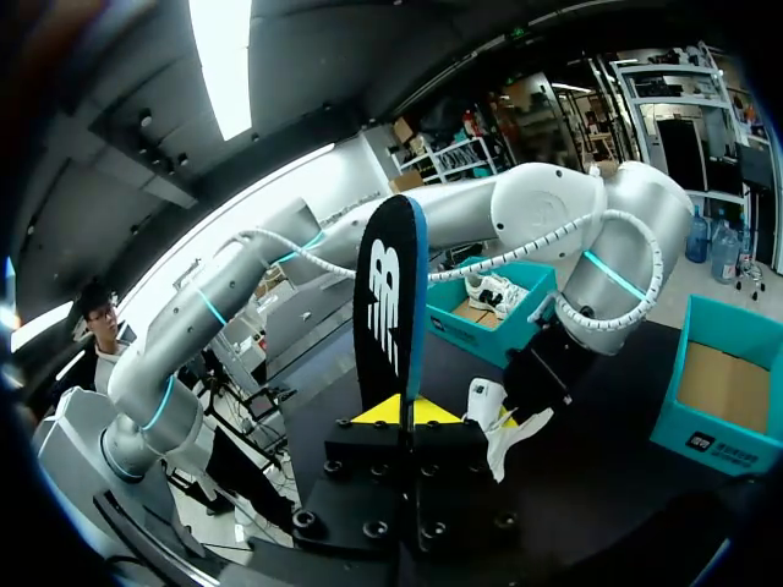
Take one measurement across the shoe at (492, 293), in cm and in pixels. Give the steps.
True span ≈ 11.4 cm
Endpoints: (486, 309), (499, 277)
Span in pixels = √((499 − 486)² + (309 − 277)²) = 35 px
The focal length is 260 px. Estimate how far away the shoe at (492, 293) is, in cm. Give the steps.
Depth = focal length × true span ÷ span in pixels = 260 × 11.4 ÷ 35 = 84.7 cm
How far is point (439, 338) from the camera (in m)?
0.867
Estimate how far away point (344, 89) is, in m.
3.314
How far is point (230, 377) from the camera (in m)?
2.012
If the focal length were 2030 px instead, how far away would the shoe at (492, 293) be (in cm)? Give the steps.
Depth = focal length × true span ÷ span in pixels = 2030 × 11.4 ÷ 35 = 661.2 cm
